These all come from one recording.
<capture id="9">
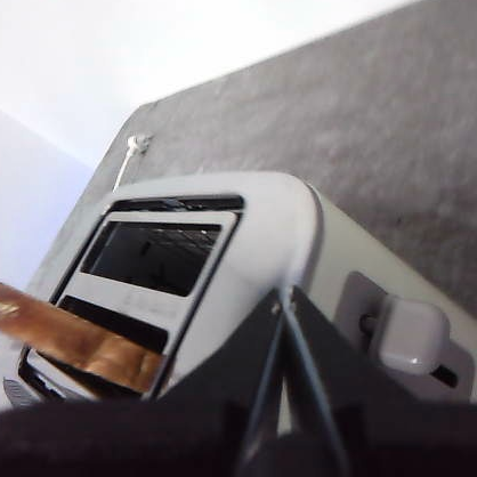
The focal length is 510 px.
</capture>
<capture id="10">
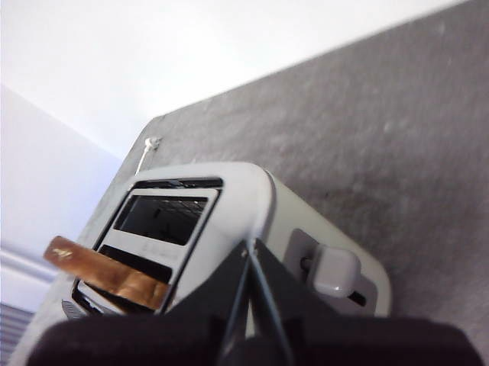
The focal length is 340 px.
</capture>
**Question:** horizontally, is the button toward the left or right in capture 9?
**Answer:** Right

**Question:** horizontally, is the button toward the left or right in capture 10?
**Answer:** Right

